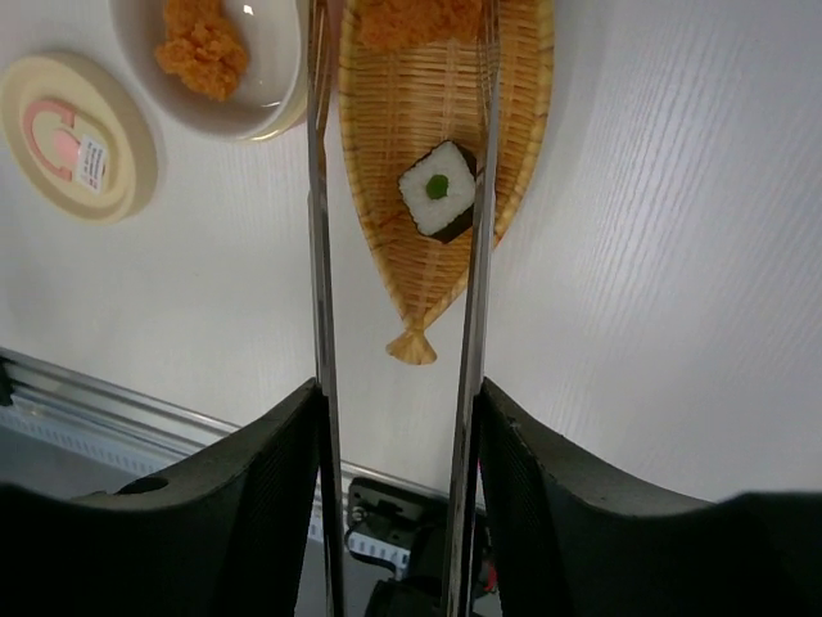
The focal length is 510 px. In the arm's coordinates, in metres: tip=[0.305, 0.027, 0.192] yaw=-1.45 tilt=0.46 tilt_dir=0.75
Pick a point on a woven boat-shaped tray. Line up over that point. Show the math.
Woven boat-shaped tray: pixel (443, 116)
Going straight down, the gripper lands at: (476, 224)
Offset right in the picture ≈ -0.026 m
Offset up in the picture ≈ 0.051 m
Picture right, in the arm's axes = (cos(yaw), sin(yaw)) = (cos(-1.45), sin(-1.45)) = (0.121, -0.993)
Picture up, in the arm's axes = (-sin(yaw), cos(yaw)) = (0.993, 0.121)
Move = offset right × picture right + offset up × picture up = -0.026 × (0.121, -0.993) + 0.051 × (0.993, 0.121) = (0.047, 0.032) m
New position = tip + move = (0.305, 0.027) + (0.047, 0.032) = (0.352, 0.059) m
Distance to move = √(0.047² + 0.032²) = 0.057 m
Lined up already (within 0.02 m)? 0.057 ≥ 0.02, so no
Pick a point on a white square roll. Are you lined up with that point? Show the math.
White square roll: pixel (439, 189)
Going straight down, the gripper lands at: (476, 224)
Offset right in the picture ≈ -0.021 m
Offset up in the picture ≈ 0.017 m
Picture right, in the arm's axes = (cos(yaw), sin(yaw)) = (cos(-1.45), sin(-1.45)) = (0.121, -0.993)
Picture up, in the arm's axes = (-sin(yaw), cos(yaw)) = (0.993, 0.121)
Move = offset right × picture right + offset up × picture up = -0.021 × (0.121, -0.993) + 0.017 × (0.993, 0.121) = (0.014, 0.023) m
New position = tip + move = (0.305, 0.027) + (0.014, 0.023) = (0.319, 0.050) m
Distance to move = √(0.014² + 0.023²) = 0.027 m
Lined up (within 0.02 m)? 0.027 ≥ 0.02, so no
